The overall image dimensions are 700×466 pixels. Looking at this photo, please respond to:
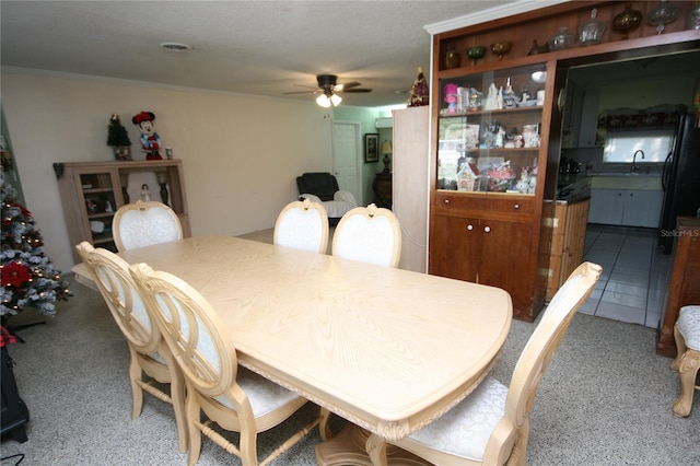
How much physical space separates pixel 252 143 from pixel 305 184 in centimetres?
115

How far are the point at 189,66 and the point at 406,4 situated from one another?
8.15 feet

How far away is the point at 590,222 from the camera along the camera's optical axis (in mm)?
5801

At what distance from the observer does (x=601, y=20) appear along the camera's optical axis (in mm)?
2338

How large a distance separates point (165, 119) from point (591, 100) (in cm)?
633

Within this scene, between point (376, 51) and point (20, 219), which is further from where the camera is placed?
point (376, 51)

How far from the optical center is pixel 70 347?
2543 millimetres

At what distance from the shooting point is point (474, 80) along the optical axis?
278cm

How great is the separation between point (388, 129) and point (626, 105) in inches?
182

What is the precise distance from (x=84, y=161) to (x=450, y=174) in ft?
13.4

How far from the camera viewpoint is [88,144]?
4094 millimetres

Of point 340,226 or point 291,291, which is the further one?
point 340,226

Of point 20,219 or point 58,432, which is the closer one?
point 58,432

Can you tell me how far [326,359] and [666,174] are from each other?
18.0 feet

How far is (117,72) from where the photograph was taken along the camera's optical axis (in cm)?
389

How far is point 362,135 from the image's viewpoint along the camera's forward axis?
8039 mm

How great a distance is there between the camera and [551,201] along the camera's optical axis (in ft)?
8.93

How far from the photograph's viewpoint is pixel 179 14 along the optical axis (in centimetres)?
231

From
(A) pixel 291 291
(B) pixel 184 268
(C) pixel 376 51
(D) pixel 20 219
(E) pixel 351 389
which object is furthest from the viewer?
(C) pixel 376 51

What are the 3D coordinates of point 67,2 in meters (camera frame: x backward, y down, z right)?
(-2.07, -1.36, -1.67)

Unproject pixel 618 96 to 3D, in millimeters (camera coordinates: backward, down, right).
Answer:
(-5453, -2120, 4180)

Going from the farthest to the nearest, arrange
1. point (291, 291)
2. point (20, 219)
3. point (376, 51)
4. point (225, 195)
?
point (225, 195) → point (376, 51) → point (20, 219) → point (291, 291)

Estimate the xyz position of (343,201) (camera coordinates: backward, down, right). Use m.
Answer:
(-6.19, -0.55, -0.11)
